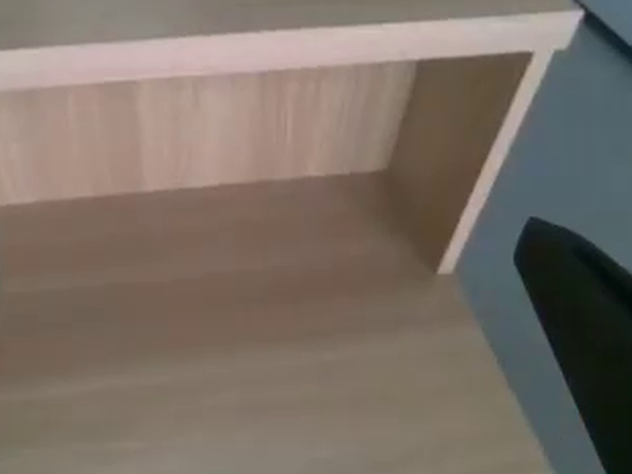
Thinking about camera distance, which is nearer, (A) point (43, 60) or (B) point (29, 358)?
(A) point (43, 60)

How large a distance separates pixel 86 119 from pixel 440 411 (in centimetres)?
39.9

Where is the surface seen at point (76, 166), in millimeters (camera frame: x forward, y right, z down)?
(623, -230, -69)

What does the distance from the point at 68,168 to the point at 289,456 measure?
33.9 cm

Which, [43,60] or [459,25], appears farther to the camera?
[459,25]

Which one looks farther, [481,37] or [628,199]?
[628,199]

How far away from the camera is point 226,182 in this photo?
692mm

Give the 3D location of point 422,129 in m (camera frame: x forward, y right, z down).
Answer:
(0.664, 0.096, -0.100)

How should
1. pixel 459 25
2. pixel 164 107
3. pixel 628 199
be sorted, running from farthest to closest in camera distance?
1. pixel 628 199
2. pixel 164 107
3. pixel 459 25

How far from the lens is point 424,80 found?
650 mm

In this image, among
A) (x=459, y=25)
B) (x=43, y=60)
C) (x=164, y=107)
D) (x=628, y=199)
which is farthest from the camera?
(x=628, y=199)

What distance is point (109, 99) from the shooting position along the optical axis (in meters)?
0.585

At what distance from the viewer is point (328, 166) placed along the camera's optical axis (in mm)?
712

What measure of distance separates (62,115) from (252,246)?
0.709 feet

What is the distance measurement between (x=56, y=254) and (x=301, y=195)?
0.261 m

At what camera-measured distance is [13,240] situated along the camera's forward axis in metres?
0.606

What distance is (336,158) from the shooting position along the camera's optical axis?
2.320 feet

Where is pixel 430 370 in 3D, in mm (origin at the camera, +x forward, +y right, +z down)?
(595, 96, 116)

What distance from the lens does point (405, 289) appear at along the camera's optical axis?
25.72 inches

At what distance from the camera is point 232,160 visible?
0.669 m

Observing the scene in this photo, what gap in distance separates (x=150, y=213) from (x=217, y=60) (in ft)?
0.932

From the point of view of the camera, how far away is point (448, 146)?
0.630 m

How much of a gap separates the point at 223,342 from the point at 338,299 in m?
0.119
